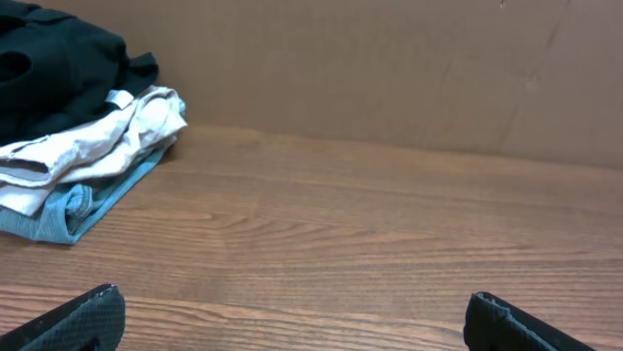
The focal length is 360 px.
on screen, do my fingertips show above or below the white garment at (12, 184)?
The fingertips appear below the white garment at (12, 184) in the shot.
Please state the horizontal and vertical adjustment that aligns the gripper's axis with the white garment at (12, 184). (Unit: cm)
It's 24.2 cm left and 6.4 cm down in the gripper's frame.
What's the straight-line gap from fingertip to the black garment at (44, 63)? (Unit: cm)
The gap is 36.2 cm.
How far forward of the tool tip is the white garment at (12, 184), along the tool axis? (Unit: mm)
Around 196 mm to go.
